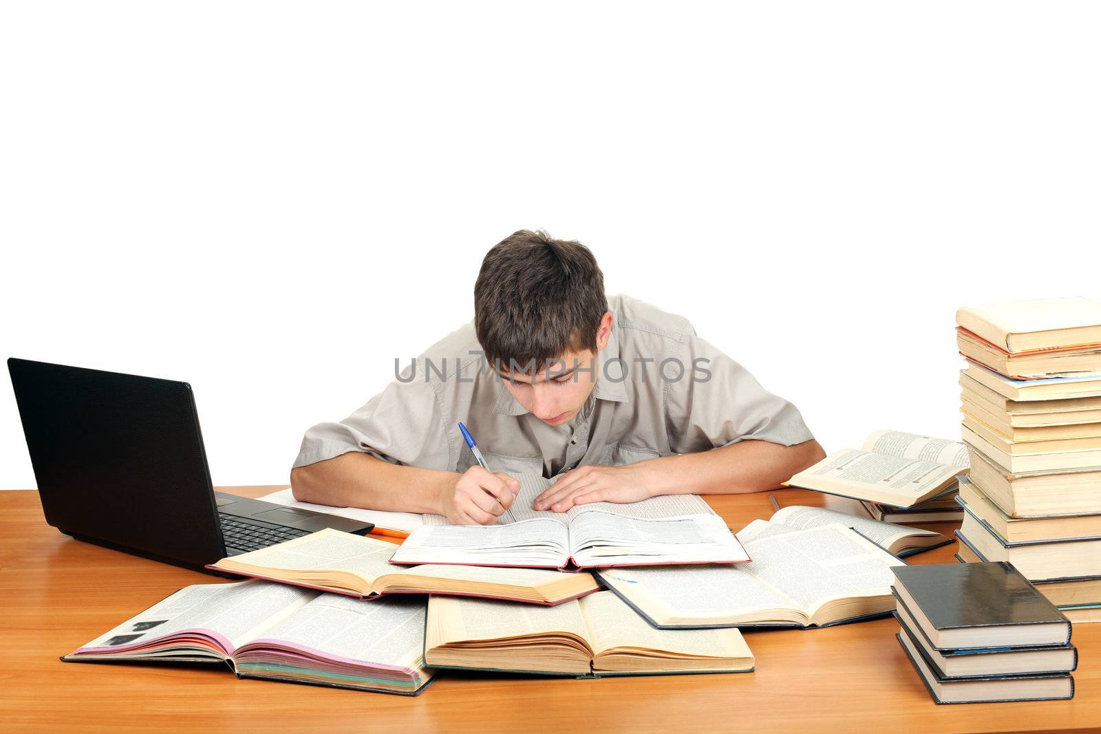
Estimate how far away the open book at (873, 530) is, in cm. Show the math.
Opposite edges: (776, 512), (940, 546)
Actual span ≈ 25.8 cm
Span in pixels = sqrt((940 - 776)^2 + (546 - 512)^2) = 167 px
Focal length ≈ 990 px
Depth = focal length * actual span / span in pixels = 990 * 25.8 / 167 = 152.9 cm
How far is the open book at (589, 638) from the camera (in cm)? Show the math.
Opposite edges: (423, 643), (743, 636)
Actual span ≈ 35.1 cm
Span in pixels = sqrt((743 - 423)^2 + (643 - 636)^2) = 320 px
Depth = focal length * actual span / span in pixels = 990 * 35.1 / 320 = 108.6 cm
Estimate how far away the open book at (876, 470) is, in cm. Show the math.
Opposite edges: (785, 483), (968, 454)
Actual span ≈ 31.8 cm
Span in pixels = sqrt((968 - 785)^2 + (483 - 454)^2) = 185 px
Depth = focal length * actual span / span in pixels = 990 * 31.8 / 185 = 170.2 cm
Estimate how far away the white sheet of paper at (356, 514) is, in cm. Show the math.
Opposite edges: (266, 495), (421, 525)
Actual span ≈ 27.5 cm
Span in pixels = sqrt((421 - 266)^2 + (525 - 495)^2) = 158 px
Depth = focal length * actual span / span in pixels = 990 * 27.5 / 158 = 172.3 cm
